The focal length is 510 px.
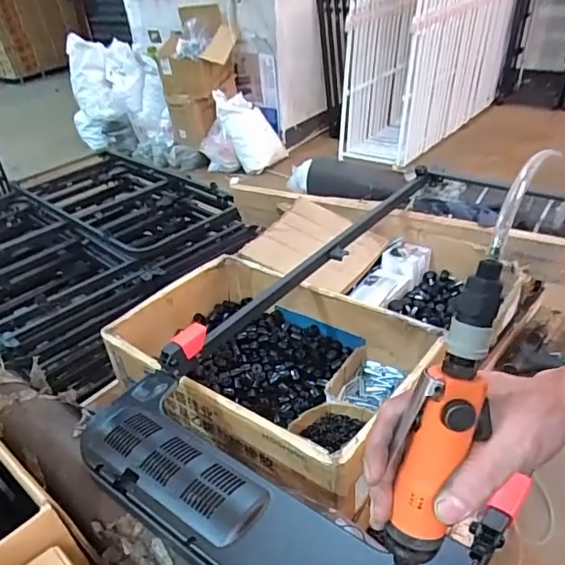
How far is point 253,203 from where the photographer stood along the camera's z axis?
145.8 cm

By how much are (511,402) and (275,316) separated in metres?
0.763

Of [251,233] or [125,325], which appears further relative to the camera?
[251,233]

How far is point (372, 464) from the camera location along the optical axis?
321 mm

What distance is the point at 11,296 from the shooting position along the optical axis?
1.922 m

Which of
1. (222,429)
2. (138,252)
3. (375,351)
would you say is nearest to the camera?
(222,429)

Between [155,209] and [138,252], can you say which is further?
[155,209]

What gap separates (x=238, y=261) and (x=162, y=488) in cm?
63.1

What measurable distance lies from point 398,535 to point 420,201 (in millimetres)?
1054

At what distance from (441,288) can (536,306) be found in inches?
9.59

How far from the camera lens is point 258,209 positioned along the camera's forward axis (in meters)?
1.479

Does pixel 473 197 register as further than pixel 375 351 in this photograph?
Yes

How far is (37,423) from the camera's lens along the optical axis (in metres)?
0.701

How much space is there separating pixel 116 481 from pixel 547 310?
106.0 centimetres

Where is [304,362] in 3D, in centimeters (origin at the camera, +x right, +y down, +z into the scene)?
(4.4, 16.2, 98.8)

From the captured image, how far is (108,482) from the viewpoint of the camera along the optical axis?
56.5 cm

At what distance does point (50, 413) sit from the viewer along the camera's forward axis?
0.727 meters

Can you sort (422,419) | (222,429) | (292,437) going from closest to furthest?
(422,419)
(292,437)
(222,429)

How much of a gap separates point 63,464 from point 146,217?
73.80 inches

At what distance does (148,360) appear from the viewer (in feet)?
2.758

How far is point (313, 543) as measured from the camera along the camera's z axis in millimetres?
482

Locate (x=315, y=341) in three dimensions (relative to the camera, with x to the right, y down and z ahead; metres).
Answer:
(0.066, 0.124, 1.027)

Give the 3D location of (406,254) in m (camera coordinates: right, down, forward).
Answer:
(0.277, -0.055, 1.170)
